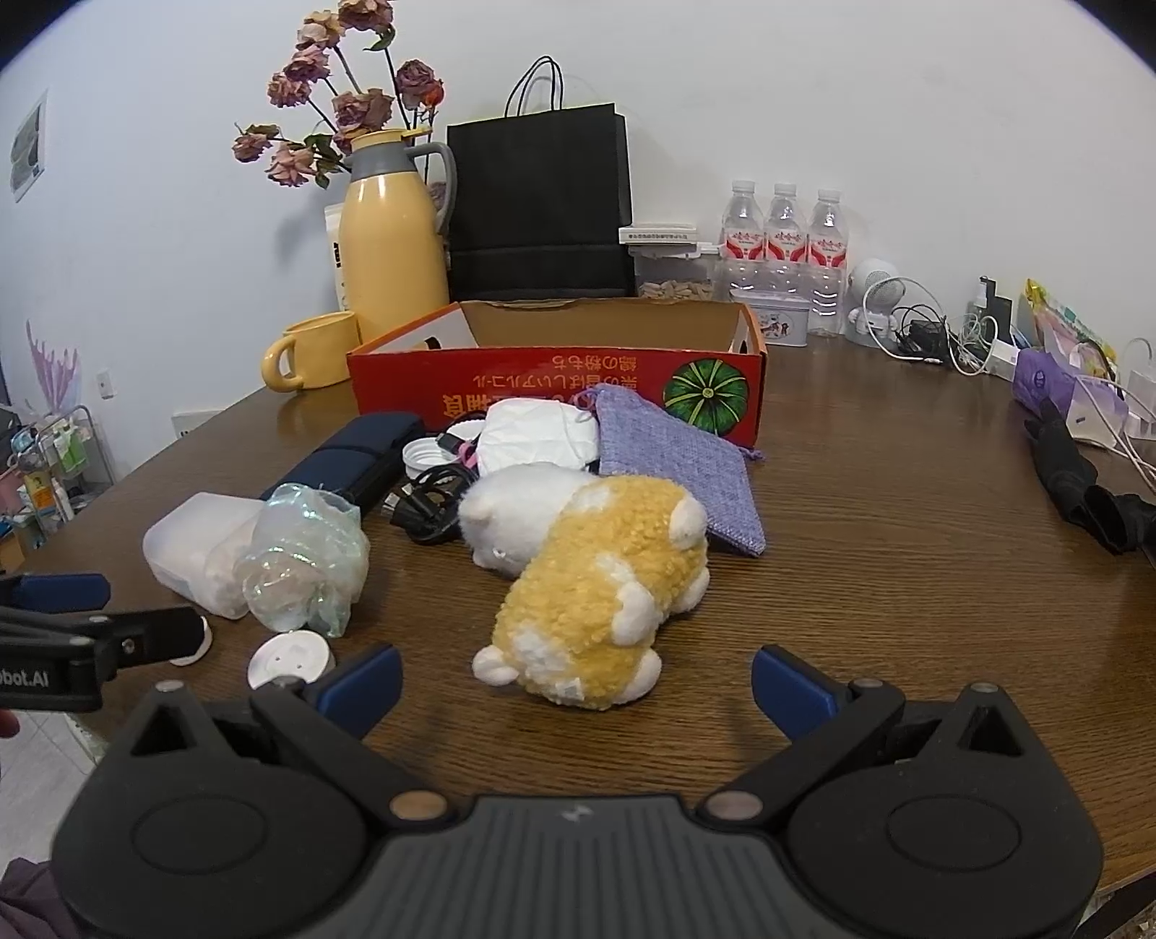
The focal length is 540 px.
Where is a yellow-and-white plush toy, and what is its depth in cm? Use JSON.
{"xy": [600, 578], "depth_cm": 17.5}
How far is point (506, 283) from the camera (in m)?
0.707
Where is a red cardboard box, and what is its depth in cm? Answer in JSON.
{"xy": [557, 394], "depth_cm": 38.0}
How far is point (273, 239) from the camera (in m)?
0.838
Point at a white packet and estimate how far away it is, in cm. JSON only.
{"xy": [539, 434], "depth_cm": 33.4}
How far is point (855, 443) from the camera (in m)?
0.382
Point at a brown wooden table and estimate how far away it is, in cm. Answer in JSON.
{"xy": [904, 578], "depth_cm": 24.3}
